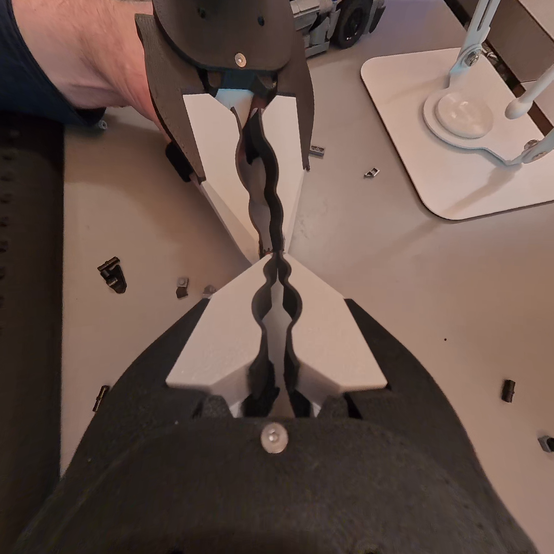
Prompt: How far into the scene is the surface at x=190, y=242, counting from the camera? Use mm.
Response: Approx. 203 millimetres.

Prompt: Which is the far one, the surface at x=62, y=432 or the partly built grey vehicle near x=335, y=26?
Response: The partly built grey vehicle near x=335, y=26.

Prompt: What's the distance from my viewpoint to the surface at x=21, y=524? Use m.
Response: Approx. 0.13 metres.

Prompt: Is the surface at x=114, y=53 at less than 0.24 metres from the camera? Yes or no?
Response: Yes.

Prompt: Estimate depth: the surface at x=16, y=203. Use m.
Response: Approx. 0.18 metres.

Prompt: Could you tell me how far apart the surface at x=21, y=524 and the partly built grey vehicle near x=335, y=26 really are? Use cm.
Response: Approx. 49 centimetres.

